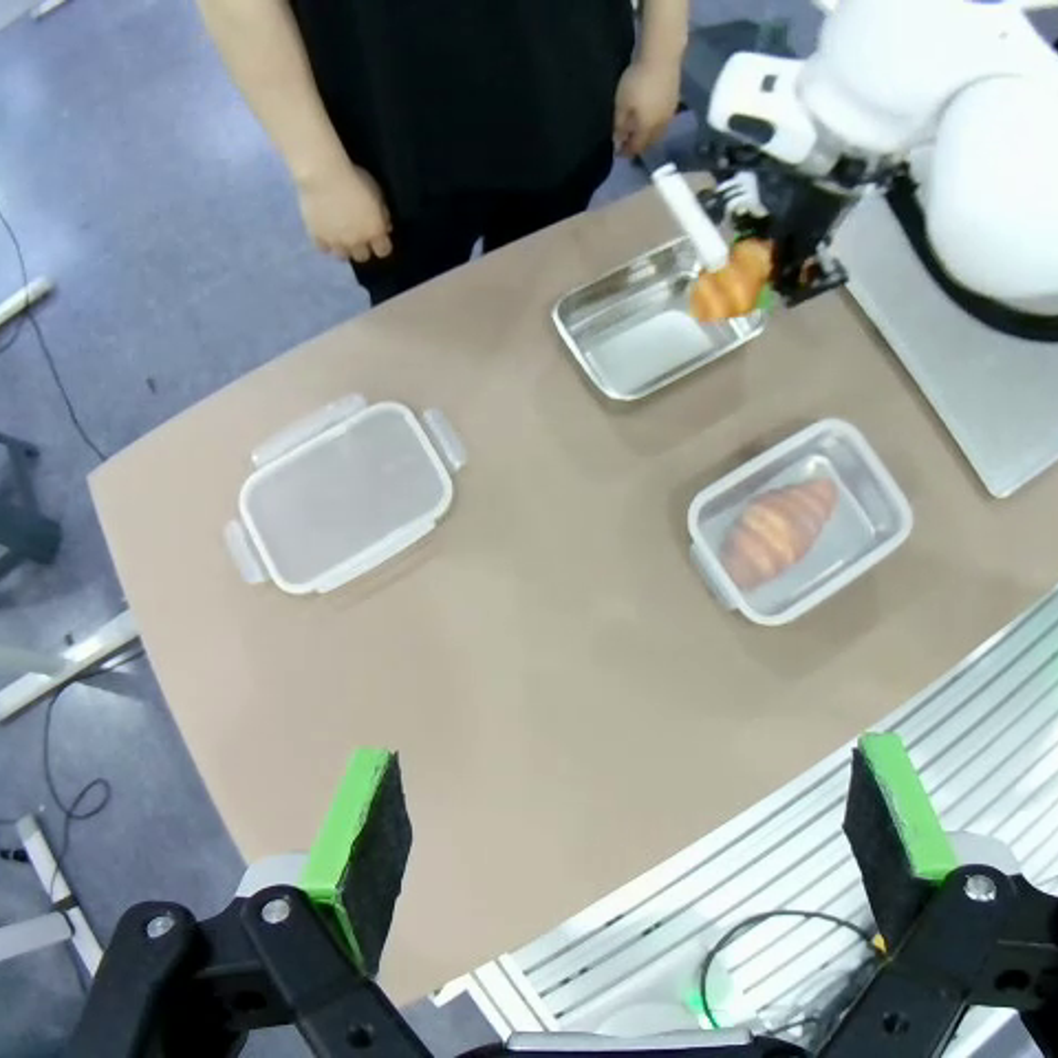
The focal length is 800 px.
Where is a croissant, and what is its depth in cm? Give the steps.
Location: (776, 530)
Edge pixels: (759, 499), (803, 557)
Size in the image = √((803 − 759)² + (557 − 499)²) = 73 px
Real size ≈ 6.5 cm
Distance from the camera = focal length × real size / size in the image = 800 × 6.5 / 73 = 71.2 cm
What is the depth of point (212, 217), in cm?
175.0
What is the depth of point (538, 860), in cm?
64.8
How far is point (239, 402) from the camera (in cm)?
72.3
